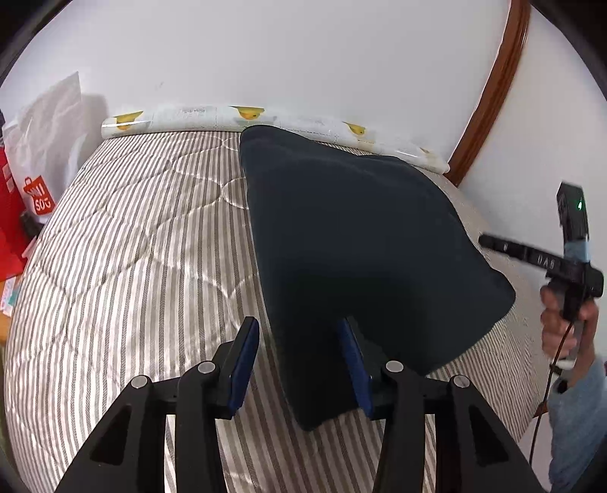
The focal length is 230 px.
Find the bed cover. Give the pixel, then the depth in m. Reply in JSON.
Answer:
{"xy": [133, 235], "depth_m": 0.180}

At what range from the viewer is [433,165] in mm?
530

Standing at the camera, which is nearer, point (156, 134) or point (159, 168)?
point (159, 168)

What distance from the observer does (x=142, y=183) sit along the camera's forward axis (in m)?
0.23

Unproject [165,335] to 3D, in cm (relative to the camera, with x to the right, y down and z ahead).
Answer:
(-9.4, 5.0, 13.6)

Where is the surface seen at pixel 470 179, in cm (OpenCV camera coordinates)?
(57.5, -28.4, 59.2)

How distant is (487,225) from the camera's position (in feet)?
1.45

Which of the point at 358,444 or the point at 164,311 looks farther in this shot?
the point at 164,311

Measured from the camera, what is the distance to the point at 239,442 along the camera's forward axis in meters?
0.10

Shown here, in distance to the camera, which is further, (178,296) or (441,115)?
(441,115)

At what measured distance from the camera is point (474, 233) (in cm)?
37.4

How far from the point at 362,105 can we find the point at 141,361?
0.58m

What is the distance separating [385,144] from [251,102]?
0.31 metres

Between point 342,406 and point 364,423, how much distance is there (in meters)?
0.03

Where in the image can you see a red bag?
(9, 234)

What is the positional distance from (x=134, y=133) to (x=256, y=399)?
1.512 ft

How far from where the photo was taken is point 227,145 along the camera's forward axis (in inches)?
13.18

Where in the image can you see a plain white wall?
[304, 57]

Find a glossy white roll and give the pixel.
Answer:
(266, 121)

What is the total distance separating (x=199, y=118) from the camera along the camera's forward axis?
0.33 m

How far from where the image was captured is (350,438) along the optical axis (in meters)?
0.12
